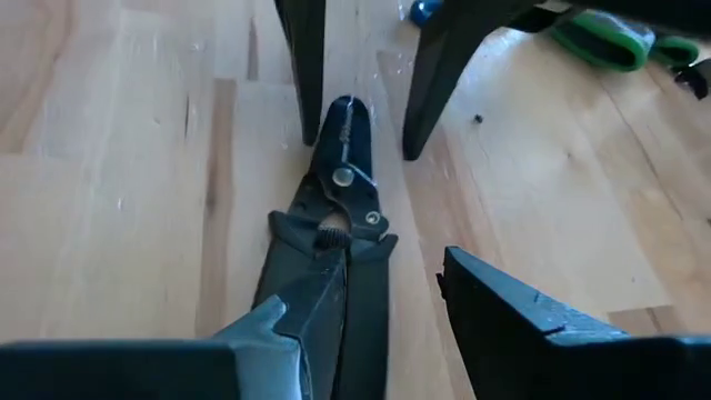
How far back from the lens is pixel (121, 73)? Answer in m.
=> 0.157
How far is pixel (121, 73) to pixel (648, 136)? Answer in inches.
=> 12.5
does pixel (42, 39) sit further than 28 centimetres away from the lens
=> Nope
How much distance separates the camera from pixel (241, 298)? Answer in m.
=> 0.127
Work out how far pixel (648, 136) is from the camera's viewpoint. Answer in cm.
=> 24.7
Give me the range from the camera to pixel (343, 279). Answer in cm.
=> 9.8
